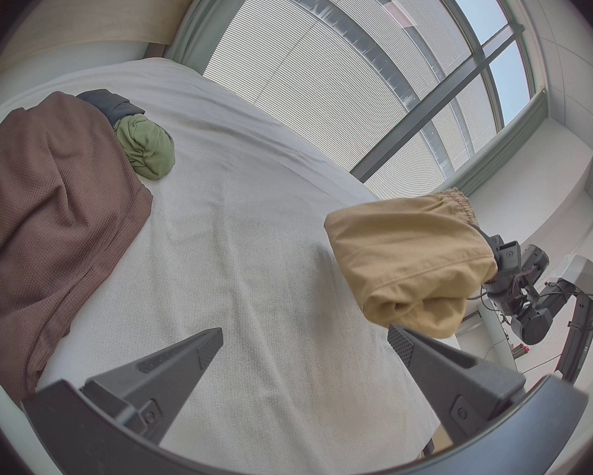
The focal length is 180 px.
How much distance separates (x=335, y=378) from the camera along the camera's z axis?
20.1cm

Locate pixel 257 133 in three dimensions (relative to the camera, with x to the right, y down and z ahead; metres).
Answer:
(-0.138, -0.364, 0.560)

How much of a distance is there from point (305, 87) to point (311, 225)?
3.499ft

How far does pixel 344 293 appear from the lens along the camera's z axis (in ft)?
1.085

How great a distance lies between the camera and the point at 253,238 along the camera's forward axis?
0.275 m

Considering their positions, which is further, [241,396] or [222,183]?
[222,183]

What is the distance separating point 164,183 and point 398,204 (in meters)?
0.357

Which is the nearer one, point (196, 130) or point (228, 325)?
point (228, 325)

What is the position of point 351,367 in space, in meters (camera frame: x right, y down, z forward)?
(0.084, 0.203, 0.228)

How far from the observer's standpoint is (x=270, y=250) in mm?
280

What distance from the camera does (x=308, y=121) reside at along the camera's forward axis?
3.610 feet

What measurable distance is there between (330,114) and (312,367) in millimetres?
1370

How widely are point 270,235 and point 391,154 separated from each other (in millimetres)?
1403

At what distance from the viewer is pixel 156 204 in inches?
7.82

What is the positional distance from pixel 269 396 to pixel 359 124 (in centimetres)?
151.3

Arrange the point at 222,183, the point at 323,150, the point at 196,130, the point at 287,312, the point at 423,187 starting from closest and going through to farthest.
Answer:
the point at 287,312 < the point at 222,183 < the point at 196,130 < the point at 323,150 < the point at 423,187

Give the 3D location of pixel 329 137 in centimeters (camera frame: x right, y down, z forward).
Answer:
(23.8, -74.7, 120.2)

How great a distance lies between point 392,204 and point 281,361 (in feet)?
0.880

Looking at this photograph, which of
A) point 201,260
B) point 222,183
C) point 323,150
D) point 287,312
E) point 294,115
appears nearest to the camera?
point 201,260

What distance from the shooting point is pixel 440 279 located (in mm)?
138

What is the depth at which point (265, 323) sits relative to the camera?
20.2 centimetres

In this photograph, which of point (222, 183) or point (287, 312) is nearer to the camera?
point (287, 312)

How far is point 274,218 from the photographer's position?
336 mm
